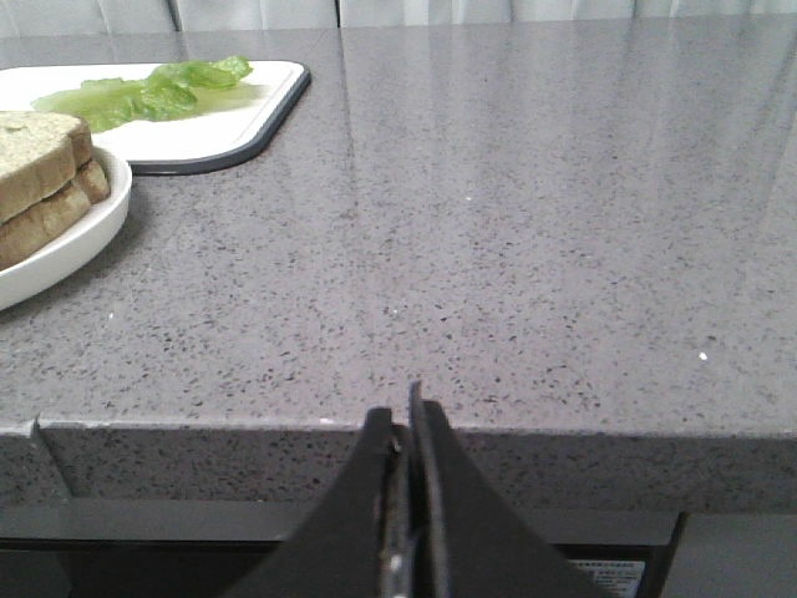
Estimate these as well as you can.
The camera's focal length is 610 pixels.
I want to know the distance between the gripper fingertips and the plate at (x=67, y=252). Give it in millimetres. Use a full sentence.

Distance from the claw tips to the plate at (x=67, y=252) is estimated at 206 millimeters.

How much do the fingers need to go left or right to get in line with the bread at (x=51, y=180)? Give it in millimetres. Use a full sentence.

The lateral move that lines the hand up with the bread at (x=51, y=180) is 166 millimeters left.

Would the hand remain short of the bread at (x=51, y=180) following a 92 millimeters forward move along its axis?

Yes.

